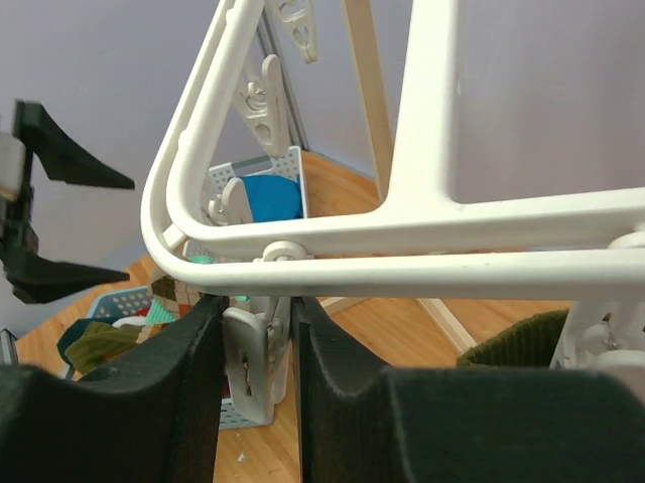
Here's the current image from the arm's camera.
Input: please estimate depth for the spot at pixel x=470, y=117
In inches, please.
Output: 24.2 inches
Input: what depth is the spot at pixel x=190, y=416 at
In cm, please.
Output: 7.9 centimeters
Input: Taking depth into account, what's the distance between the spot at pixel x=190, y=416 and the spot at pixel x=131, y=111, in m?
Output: 0.794 meters
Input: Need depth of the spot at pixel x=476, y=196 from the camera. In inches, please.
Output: 27.2 inches
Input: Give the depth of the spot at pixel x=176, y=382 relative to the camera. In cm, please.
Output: 7.0 centimeters
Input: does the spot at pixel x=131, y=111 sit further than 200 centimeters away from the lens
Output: Nope
